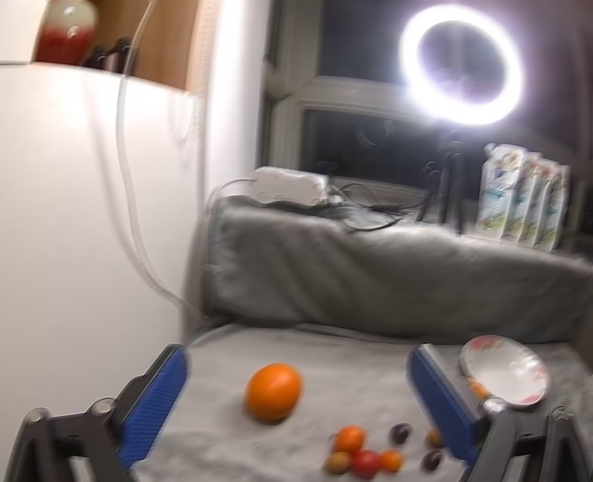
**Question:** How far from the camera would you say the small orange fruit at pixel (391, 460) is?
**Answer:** From where the picture was taken, the small orange fruit at pixel (391, 460) is about 0.216 m away.

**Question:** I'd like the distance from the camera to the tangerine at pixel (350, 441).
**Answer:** The tangerine at pixel (350, 441) is at a depth of 0.237 m.

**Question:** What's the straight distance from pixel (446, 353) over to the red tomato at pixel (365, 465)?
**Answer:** The red tomato at pixel (365, 465) lies at a distance from pixel (446, 353) of about 0.287 m.

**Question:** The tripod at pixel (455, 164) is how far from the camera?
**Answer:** Measured from the camera, the tripod at pixel (455, 164) is 0.477 m away.

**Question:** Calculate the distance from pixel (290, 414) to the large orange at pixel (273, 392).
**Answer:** A straight line from pixel (290, 414) to the large orange at pixel (273, 392) would be 0.053 m long.

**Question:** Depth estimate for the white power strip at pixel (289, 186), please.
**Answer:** The white power strip at pixel (289, 186) sits 0.458 m from the camera.

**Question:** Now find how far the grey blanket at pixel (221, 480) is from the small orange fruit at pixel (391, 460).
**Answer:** The segment joining the small orange fruit at pixel (391, 460) and the grey blanket at pixel (221, 480) has a length of 0.181 m.

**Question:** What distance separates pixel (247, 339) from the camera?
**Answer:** Pixel (247, 339) has a depth from the camera of 0.436 m.

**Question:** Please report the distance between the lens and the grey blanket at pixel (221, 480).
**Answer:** The grey blanket at pixel (221, 480) lies at roughly 0.197 m from the camera.

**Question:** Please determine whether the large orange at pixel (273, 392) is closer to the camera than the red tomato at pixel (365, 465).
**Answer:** No

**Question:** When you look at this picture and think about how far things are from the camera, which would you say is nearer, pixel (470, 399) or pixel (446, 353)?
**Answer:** Between pixel (470, 399) and pixel (446, 353), the one that comes first in depth is pixel (470, 399).

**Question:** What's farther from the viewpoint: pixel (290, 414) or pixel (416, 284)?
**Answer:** Of pixel (290, 414) and pixel (416, 284), the one with the larger depth is pixel (416, 284).

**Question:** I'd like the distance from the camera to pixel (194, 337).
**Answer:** In camera coordinates, pixel (194, 337) has a depth of 0.425 m.

